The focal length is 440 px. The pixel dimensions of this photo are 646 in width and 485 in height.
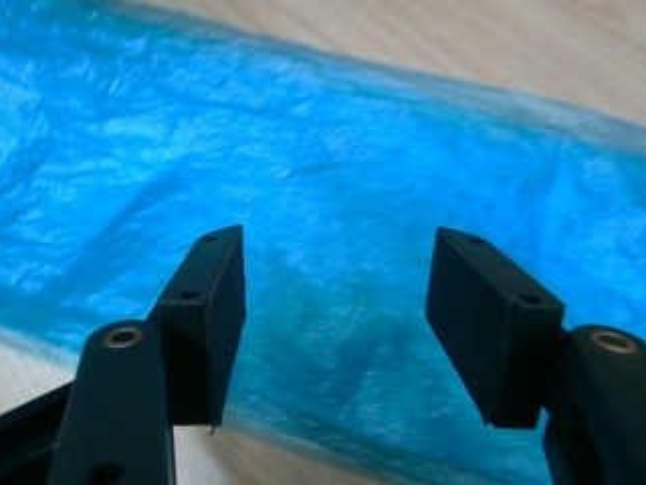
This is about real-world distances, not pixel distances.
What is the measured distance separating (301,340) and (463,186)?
0.071 m

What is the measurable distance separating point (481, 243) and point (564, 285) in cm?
5.9

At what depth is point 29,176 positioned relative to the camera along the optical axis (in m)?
0.133

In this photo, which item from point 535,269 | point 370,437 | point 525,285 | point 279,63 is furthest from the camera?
point 279,63

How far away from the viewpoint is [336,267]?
13.2 cm

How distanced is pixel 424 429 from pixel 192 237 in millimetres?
85

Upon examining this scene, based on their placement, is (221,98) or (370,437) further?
(221,98)

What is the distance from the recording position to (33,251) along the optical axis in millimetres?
125

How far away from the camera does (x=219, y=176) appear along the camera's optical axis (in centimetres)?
13.9

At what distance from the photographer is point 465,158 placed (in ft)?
0.485

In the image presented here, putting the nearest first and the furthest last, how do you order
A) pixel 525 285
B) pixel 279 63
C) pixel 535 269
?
pixel 525 285 → pixel 535 269 → pixel 279 63

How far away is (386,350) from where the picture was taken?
12.3cm

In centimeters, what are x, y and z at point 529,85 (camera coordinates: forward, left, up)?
(16.2, -7.4, 5.6)

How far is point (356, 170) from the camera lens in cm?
14.3

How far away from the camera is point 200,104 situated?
0.148m

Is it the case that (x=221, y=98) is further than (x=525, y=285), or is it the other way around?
(x=221, y=98)

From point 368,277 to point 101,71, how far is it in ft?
0.384

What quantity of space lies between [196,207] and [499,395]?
0.098m

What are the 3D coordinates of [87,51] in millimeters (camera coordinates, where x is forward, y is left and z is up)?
(152, 85, 69)

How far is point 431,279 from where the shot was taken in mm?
99

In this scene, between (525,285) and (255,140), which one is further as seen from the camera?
(255,140)

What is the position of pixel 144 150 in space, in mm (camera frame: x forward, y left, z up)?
(140, 59, 30)

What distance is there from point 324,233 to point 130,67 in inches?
3.62
